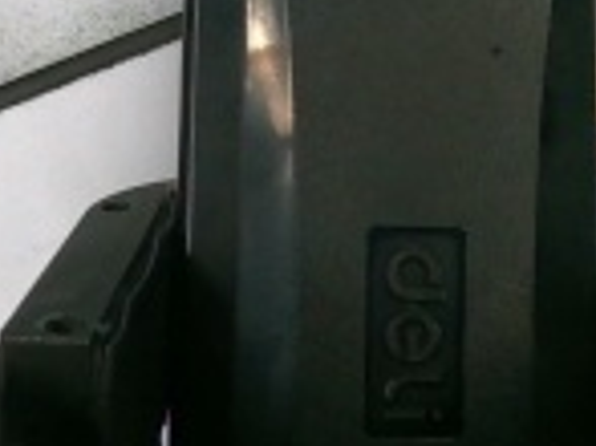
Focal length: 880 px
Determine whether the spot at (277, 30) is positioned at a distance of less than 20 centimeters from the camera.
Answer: Yes
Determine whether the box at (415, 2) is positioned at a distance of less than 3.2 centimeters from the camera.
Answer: No
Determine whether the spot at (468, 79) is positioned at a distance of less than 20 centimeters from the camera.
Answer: Yes
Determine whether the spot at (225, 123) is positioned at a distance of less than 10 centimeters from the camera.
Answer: Yes
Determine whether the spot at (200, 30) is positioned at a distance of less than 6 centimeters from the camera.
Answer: No
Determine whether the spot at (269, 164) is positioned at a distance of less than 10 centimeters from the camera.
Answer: Yes
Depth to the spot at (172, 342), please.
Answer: Roughly 8.1 centimeters from the viewpoint.
